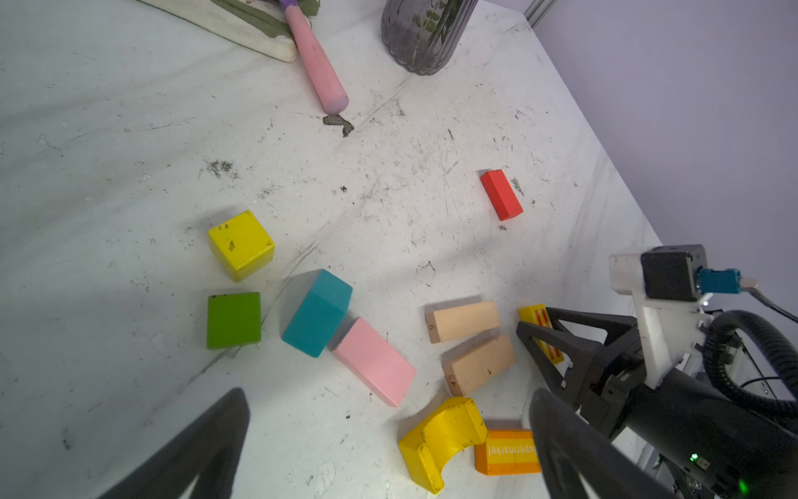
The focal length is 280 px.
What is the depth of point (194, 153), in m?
0.22
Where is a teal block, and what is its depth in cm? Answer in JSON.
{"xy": [317, 311], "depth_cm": 19.4}
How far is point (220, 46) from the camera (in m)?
0.26
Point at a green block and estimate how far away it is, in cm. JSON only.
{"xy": [233, 319], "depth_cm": 17.7}
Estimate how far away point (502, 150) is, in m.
0.41
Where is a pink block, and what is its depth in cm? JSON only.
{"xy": [373, 360], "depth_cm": 20.7}
